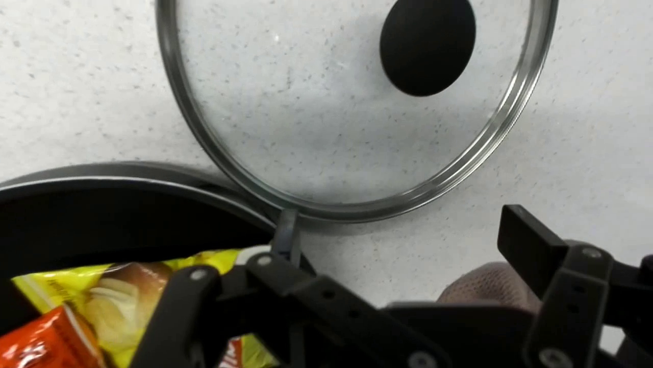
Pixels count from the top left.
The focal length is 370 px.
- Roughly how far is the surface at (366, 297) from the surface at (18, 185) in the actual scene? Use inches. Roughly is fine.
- Just about 11in.
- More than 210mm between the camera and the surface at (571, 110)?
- yep
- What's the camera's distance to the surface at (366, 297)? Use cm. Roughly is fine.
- Looks like 35cm.
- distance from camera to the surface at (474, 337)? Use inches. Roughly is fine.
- Its depth is about 3in.
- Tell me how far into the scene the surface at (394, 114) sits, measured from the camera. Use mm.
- 285mm from the camera.
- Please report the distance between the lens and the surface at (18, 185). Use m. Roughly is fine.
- Its depth is about 0.17m.
